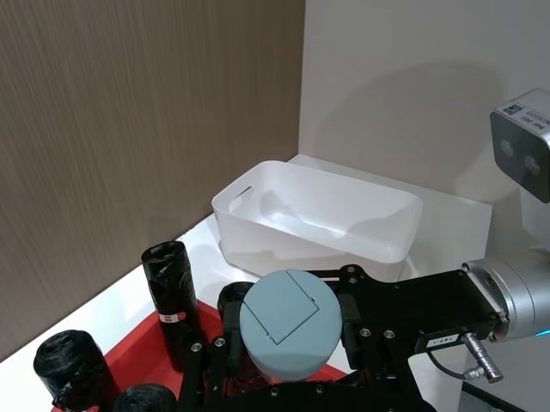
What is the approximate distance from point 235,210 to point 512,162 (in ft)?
1.55

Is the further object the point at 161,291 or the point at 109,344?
the point at 109,344

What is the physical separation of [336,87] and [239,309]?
2.363 feet

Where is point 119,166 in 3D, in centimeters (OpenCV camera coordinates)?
(-22.2, -4.8, 47.7)

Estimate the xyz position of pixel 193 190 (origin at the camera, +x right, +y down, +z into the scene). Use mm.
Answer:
(-152, -19, 625)

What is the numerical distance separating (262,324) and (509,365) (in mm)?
1029

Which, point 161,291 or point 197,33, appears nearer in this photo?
point 161,291

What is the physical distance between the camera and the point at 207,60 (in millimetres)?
559

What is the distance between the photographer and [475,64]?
0.64 metres

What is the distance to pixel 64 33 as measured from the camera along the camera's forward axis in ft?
1.22

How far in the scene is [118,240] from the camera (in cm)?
51.0

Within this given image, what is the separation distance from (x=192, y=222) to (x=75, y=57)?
1.123 feet

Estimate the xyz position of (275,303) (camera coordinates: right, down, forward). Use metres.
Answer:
(-0.001, 0.053, 0.177)

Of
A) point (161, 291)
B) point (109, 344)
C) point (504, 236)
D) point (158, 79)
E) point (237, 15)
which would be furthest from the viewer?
point (504, 236)

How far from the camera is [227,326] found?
17.3 centimetres

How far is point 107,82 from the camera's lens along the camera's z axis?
428 millimetres

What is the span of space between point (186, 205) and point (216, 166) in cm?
10.0

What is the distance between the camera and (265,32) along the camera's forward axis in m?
0.67

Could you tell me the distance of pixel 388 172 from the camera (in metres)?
0.83

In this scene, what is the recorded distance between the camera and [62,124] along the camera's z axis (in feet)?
1.30

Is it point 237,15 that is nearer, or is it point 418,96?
point 237,15

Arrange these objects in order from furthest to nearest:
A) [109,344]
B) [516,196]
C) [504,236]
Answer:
[504,236] > [516,196] > [109,344]

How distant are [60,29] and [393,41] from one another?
59.8 cm
